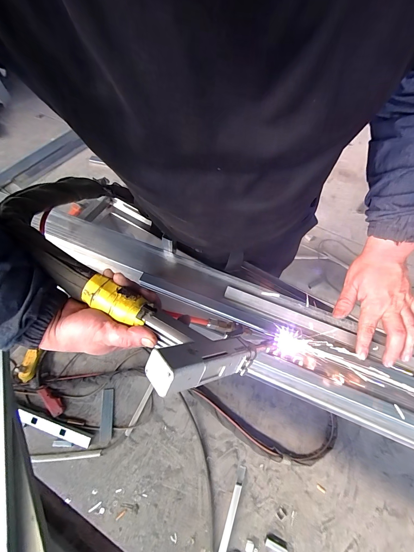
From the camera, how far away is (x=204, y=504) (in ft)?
3.332

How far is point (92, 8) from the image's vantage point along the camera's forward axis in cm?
16.3

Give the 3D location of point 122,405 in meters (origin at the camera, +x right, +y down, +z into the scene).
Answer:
(-0.375, 0.577, 1.171)

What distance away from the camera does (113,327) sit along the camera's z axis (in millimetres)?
303

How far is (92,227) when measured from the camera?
529 mm

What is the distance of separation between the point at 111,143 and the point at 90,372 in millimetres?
1225

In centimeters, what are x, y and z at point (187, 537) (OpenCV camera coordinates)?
(-7.4, 96.8, 97.5)

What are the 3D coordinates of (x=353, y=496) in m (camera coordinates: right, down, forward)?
(0.573, 0.865, 1.032)

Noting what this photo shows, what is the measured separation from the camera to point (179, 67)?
187 millimetres

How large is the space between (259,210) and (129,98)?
18.6 centimetres

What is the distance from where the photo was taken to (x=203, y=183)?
28.6cm

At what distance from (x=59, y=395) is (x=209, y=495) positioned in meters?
0.752

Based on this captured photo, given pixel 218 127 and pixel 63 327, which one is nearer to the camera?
pixel 218 127

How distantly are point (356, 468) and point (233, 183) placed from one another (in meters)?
1.312

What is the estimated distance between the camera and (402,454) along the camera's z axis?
1096 mm

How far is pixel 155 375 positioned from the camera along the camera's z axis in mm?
264

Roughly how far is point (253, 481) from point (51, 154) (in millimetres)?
2324

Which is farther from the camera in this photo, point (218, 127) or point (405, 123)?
point (405, 123)

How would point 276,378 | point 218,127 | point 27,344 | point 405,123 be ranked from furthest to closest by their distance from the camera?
point 276,378 → point 405,123 → point 27,344 → point 218,127

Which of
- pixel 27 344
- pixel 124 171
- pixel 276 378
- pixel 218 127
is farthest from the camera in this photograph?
pixel 276 378

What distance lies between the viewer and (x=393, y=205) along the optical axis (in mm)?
373

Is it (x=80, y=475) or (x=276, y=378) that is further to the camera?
(x=80, y=475)

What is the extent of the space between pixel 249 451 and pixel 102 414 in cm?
64.5
